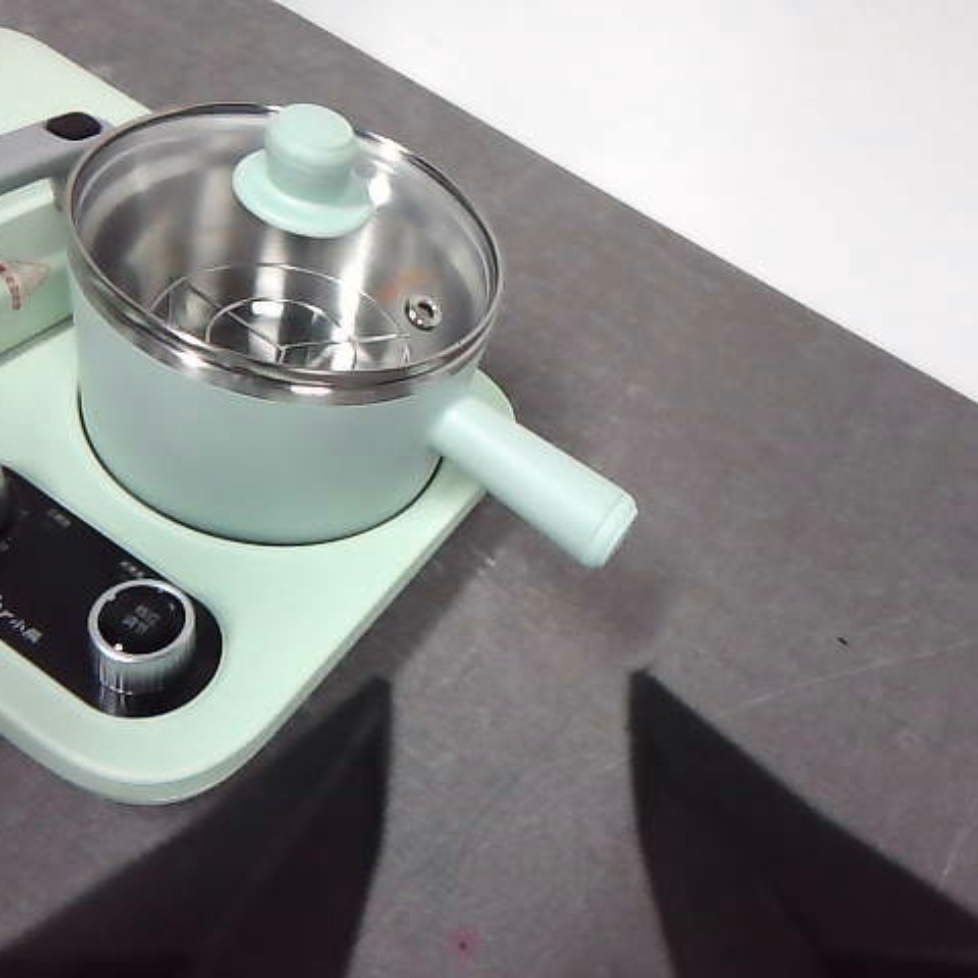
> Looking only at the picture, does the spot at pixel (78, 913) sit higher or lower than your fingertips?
Lower.
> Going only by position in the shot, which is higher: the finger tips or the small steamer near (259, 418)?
The small steamer near (259, 418).
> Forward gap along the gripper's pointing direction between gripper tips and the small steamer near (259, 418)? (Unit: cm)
18.9 centimetres.
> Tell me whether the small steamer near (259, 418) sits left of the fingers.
Yes.
